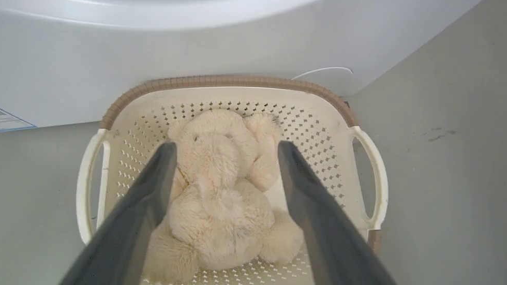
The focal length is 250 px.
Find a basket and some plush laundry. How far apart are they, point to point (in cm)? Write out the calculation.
Basket: pixel (227, 80), depth: about 30.2 cm
Plush laundry: pixel (217, 196), depth: about 27.1 cm
Gap across the image: about 13.1 cm
Depth gap = 30.2 - 27.1 = 3.1 cm
Straight-line distance = sqrt(gap across the image^2 + depth gap^2) = sqrt(13.1^2 + 3.1^2) = 13.5 cm
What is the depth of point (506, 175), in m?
0.480
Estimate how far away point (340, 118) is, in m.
0.313
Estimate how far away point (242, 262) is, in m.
0.310
